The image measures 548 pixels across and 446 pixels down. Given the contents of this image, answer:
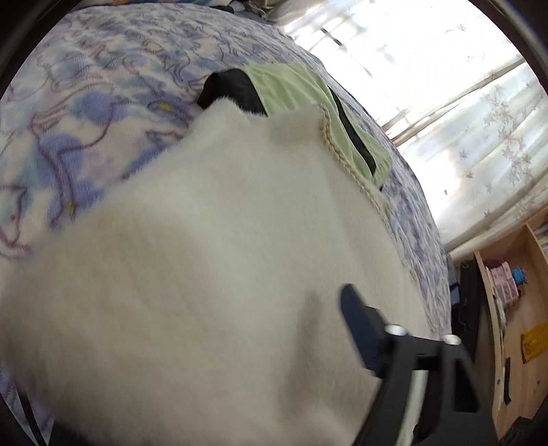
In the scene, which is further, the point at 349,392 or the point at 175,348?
the point at 349,392

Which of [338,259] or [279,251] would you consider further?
[338,259]

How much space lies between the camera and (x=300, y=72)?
0.932ft

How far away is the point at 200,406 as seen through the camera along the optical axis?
6.1 cm

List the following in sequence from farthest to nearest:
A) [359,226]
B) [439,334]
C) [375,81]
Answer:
[375,81], [439,334], [359,226]

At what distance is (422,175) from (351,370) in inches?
52.98

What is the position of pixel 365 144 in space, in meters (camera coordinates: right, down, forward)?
(0.168, -0.158, 0.329)

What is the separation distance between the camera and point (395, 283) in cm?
20.6

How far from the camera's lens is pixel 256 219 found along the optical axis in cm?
12.1

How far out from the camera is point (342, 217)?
7.17 inches

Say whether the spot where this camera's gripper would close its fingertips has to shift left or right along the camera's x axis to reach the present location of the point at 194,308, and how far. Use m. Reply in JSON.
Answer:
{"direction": "left", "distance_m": 0.031}

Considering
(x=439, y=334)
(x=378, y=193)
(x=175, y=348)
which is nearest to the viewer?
(x=175, y=348)

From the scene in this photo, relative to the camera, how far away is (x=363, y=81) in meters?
0.88

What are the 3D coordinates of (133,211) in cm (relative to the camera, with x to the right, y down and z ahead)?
(-5.5, -0.8, 6.9)

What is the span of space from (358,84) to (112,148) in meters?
1.27

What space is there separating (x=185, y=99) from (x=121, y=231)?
16.6cm

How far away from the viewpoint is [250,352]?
8.6 cm

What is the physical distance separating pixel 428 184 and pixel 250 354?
1.44 metres

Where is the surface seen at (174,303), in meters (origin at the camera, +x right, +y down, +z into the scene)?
(-0.039, 0.028, 0.072)

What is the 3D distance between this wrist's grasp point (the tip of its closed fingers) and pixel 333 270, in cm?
5.0

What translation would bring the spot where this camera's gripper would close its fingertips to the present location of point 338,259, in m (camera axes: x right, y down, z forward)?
(0.051, -0.014, 0.027)

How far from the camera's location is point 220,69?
0.23m

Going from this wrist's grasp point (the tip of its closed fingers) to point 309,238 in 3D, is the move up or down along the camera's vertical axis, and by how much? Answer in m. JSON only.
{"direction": "up", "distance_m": 0.030}

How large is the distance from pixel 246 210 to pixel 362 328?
0.280 feet

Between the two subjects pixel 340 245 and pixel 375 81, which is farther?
pixel 375 81

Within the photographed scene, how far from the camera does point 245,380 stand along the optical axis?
0.258ft
